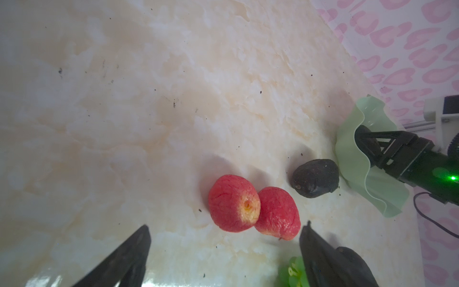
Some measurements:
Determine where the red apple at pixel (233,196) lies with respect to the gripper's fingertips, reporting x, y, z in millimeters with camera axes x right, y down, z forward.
(9, -4, 56)

